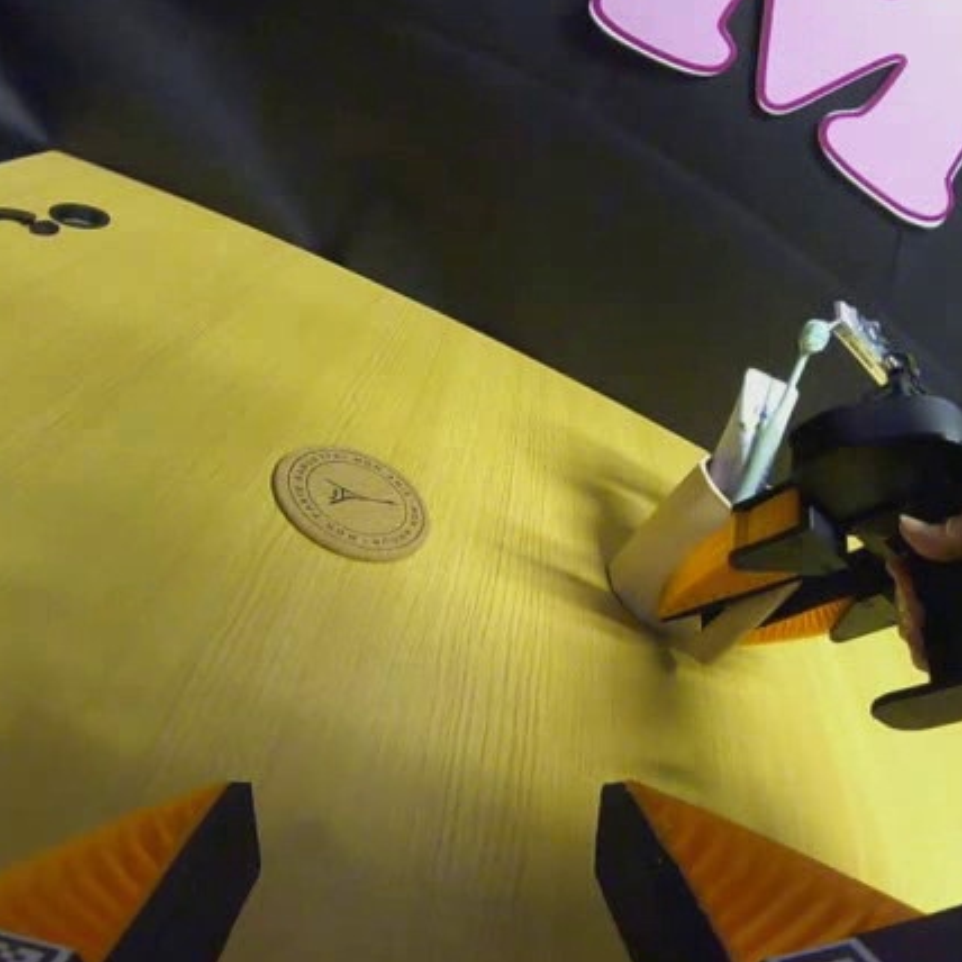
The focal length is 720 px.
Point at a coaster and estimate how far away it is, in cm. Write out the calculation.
Location: (347, 495)
Edge pixels: (276, 465), (423, 539)
Size in the image = sqrt((423 - 276)^2 + (539 - 465)^2) = 165 px
True size ≈ 9.2 cm
Distance from the camera = focal length * true size / size in the image = 720 * 9.2 / 165 = 40.1 cm
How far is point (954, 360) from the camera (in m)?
0.568
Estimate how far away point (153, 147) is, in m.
0.553
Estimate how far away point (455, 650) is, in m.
0.335
